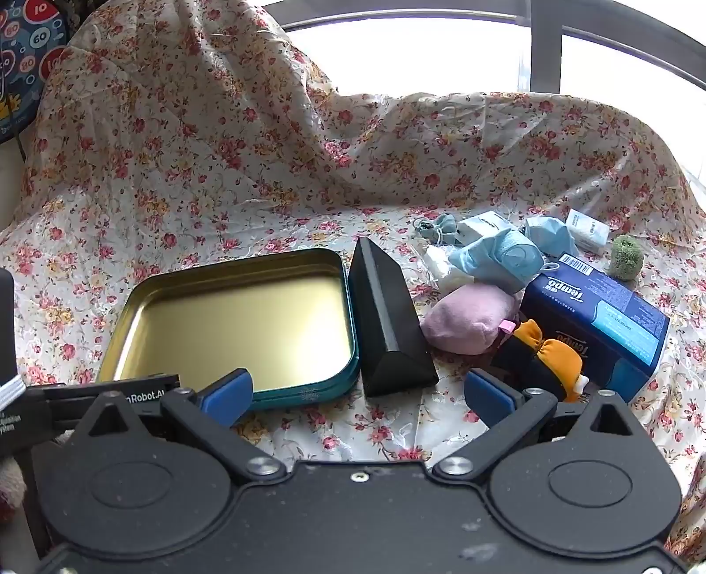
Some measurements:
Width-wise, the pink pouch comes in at 84 mm.
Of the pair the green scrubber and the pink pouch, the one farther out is the green scrubber.
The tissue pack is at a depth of 265 mm.
